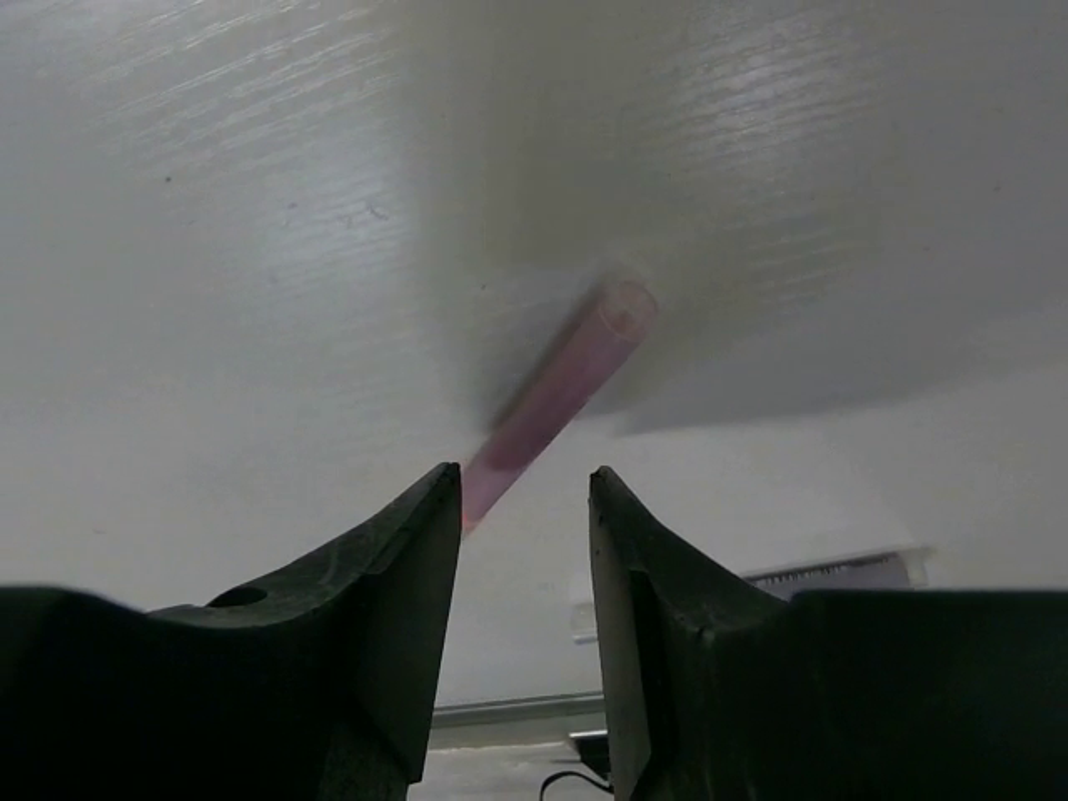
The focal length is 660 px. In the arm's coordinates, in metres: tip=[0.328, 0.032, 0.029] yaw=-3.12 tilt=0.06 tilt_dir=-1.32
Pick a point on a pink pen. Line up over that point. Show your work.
Pink pen: pixel (559, 392)
Going straight down, the gripper lands at: (525, 439)
Offset right in the image ≈ 0.008 m
Offset up in the image ≈ 0.017 m
Image right, in the arm's axes = (cos(yaw), sin(yaw)) = (cos(-3.12), sin(-3.12)) = (-1.000, -0.022)
Image up, in the arm's axes = (-sin(yaw), cos(yaw)) = (0.022, -1.000)
Move = offset right · image right + offset up · image up = 0.008 · (-1.000, -0.022) + 0.017 · (0.022, -1.000) = (-0.008, -0.017) m
Goal = tip + move = (0.328, 0.032) + (-0.008, -0.017) = (0.320, 0.015) m
Length of the move = √((-0.008)² + (-0.017)²) = 0.019 m
Already lined up (within 0.02 m)? 0.019 < 0.02, so yes
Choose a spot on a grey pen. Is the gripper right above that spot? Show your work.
Grey pen: pixel (835, 573)
Going straight down, the gripper lands at: (525, 439)
Offset right in the image ≈ 0.100 m
Offset up in the image ≈ -0.075 m
Image right, in the arm's axes = (cos(yaw), sin(yaw)) = (cos(-3.12), sin(-3.12)) = (-1.000, -0.022)
Image up, in the arm's axes = (-sin(yaw), cos(yaw)) = (0.022, -1.000)
Move = offset right · image right + offset up · image up = 0.100 · (-1.000, -0.022) + (-0.075) · (0.022, -1.000) = (-0.102, 0.073) m
Goal = tip + move = (0.328, 0.032) + (-0.102, 0.073) = (0.226, 0.105) m
Length of the move = √((-0.102)² + 0.073²) = 0.125 m
Lined up (within 0.02 m)? 0.125 ≥ 0.02, so no
